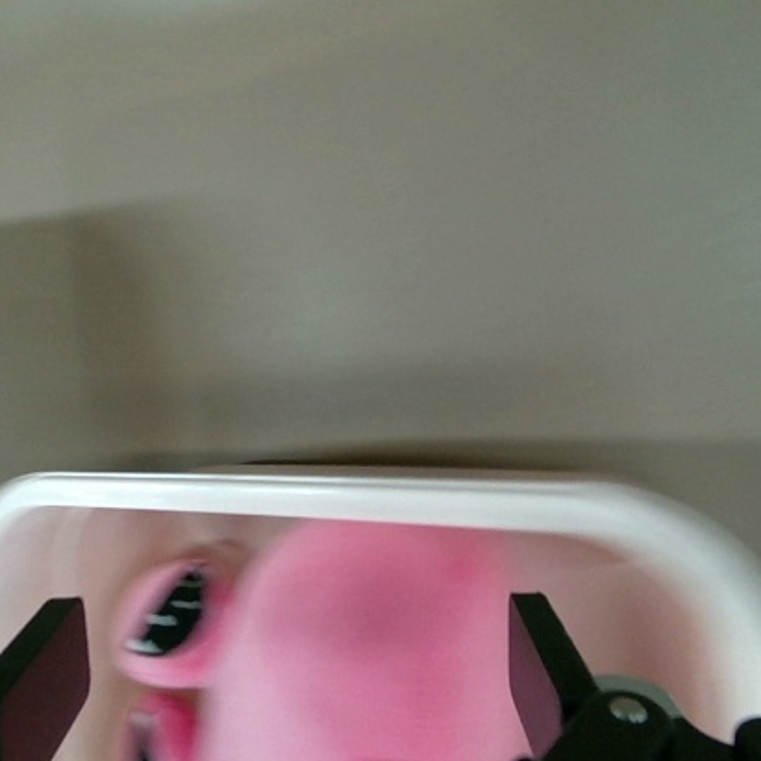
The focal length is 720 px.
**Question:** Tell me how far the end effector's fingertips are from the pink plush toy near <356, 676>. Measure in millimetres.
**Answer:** 130

